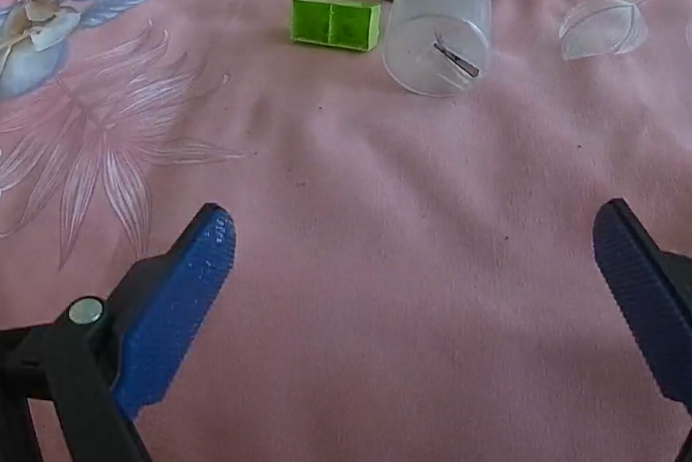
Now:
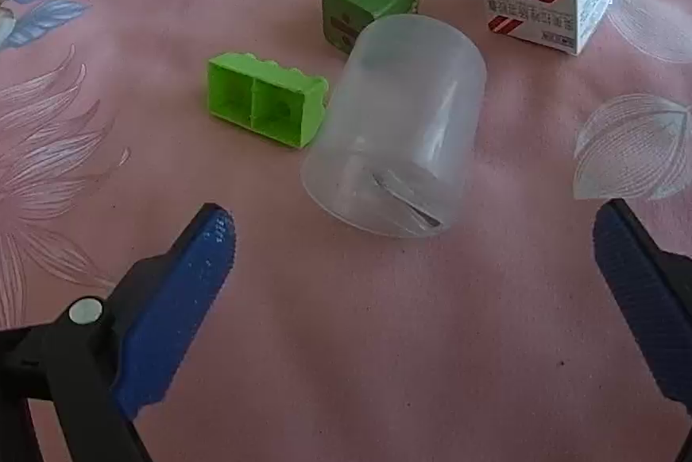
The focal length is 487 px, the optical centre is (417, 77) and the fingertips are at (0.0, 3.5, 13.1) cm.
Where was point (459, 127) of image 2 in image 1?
[484, 16]
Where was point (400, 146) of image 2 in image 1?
[451, 18]
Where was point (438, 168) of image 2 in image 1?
[475, 30]
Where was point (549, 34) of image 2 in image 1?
out of view
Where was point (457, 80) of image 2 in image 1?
out of view
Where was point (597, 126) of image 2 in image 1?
[571, 20]
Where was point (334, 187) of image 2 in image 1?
[407, 57]
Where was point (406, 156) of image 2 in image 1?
[455, 22]
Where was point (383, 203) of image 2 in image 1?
[439, 66]
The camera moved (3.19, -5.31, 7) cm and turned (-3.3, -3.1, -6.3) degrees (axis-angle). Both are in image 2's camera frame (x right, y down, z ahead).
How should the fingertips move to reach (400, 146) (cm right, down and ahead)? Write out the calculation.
In image 1: (451, 18)
Lens distortion: small
Without the rotation = (451, 18) rotated by (3.3, 3.1, 6.3) degrees = (486, -5)
Disparity in y = -5 - 146 = -151 px
Pixels from centre = -5 - 77 = -82 px
Depth = (focal length * move down - pixels from centre * move ahead) / disparity = (487 * (-5.31) - (-82) * 7) / (-151) = (-2585.97 - (-574)) / (-151) = -2011.97 / (-151) = 13.3 cm
Right of the camera = (x - centre x) * depth / focal length = (400 - 417) * 13.3 / 487 = -0.5 cm
Down from the camera = (y - centre y) * depth / focal length = (146 - 77) * 13.3 / 487 = 1.9 cm
Offset = (right, down, depth) - fingertips = (-0.5, 1.9, 13.3) - (0.0, 3.5, 13.1) = (-0.5, -1.6, 0.2) cm
If I closed now, would that point be between the fingertips? maybe
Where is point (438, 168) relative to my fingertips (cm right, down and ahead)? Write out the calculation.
In image 1: (475, 30)
Lens distortion: small
Without the rotation = (475, 30) rotated by (3.3, 3.1, 6.3) degrees = (509, 9)
Disparity in y = 9 - 168 = -159 px
Pixels from centre = 9 - 77 = -68 px
Depth = (focal length * move down - pixels from centre * move ahead) / disparity = (487 * (-5.31) - (-68) * 7) / (-159) = (-2585.97 - (-476)) / (-159) = -2109.97 / (-159) = 13.3 cm
Right of the camera = (x - centre x) * depth / focal length = (438 - 417) * 13.3 / 487 = 0.6 cm
Down from the camera = (y - centre y) * depth / focal length = (168 - 77) * 13.3 / 487 = 2.5 cm
Offset = (right, down, depth) - fingertips = (0.6, 2.5, 13.3) - (0.0, 3.5, 13.1) = (0.6, -1.0, 0.2) cm
If I closed now, would that point be between the fingertips? yes
